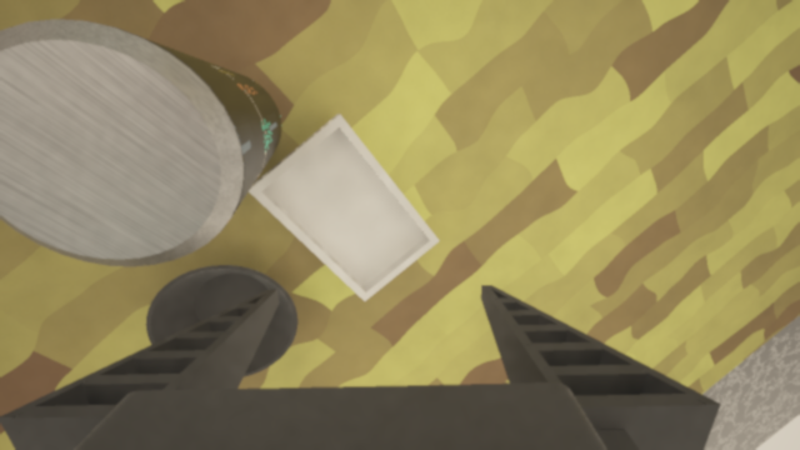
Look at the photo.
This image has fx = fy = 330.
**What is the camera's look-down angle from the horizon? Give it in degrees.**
65 deg

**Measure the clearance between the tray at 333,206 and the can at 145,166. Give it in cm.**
0.6 centimeters

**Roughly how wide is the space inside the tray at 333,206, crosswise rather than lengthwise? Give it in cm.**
6.0 centimeters

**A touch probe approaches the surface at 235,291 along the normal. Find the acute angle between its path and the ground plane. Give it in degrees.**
90 deg

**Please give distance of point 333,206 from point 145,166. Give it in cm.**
14.6 centimeters

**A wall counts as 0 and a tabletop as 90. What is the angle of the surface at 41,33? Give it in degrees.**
45 deg

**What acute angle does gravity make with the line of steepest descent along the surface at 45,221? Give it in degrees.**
90 deg

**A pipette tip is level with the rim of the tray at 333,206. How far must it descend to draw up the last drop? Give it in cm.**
0.8 centimeters

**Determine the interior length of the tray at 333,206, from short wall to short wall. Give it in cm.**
10.0 centimeters

